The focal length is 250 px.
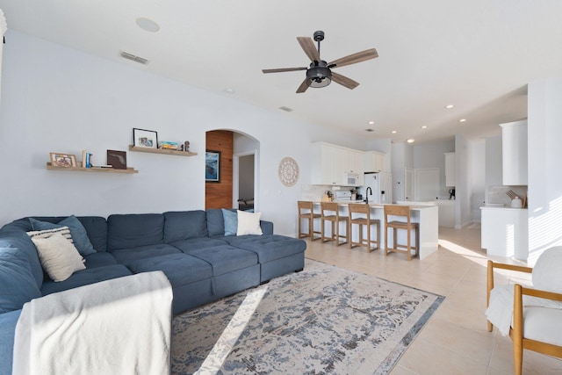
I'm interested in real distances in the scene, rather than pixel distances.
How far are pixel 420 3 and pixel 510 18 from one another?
1047mm

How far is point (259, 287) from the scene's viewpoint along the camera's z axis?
9.87 feet

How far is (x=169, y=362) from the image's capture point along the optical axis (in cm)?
121

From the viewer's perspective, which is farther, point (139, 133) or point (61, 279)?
point (139, 133)

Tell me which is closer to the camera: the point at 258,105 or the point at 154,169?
the point at 154,169

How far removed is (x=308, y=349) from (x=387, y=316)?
929 mm

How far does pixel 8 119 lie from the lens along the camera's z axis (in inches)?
108

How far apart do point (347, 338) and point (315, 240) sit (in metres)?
3.78

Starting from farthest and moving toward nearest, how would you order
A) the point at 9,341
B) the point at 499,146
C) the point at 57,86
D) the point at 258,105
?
the point at 499,146
the point at 258,105
the point at 57,86
the point at 9,341

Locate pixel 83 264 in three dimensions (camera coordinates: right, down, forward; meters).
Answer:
(-1.85, 0.73, 2.35)

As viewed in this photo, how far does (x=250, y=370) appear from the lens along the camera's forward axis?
1663mm

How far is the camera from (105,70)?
132 inches

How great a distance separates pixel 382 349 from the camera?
1.88 m

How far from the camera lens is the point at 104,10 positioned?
242cm

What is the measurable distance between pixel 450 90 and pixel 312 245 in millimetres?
3775

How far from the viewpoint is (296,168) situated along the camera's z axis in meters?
5.96

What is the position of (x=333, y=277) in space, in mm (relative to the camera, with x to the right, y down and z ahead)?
(699, 1210, 3344)

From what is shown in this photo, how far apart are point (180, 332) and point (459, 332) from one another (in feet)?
7.68

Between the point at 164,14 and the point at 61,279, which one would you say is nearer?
the point at 61,279

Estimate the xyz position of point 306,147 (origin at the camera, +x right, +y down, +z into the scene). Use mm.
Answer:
(624, -986, 6234)

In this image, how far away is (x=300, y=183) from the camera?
19.9ft

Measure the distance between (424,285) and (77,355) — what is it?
11.1ft

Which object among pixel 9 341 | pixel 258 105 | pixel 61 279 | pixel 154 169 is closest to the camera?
pixel 9 341
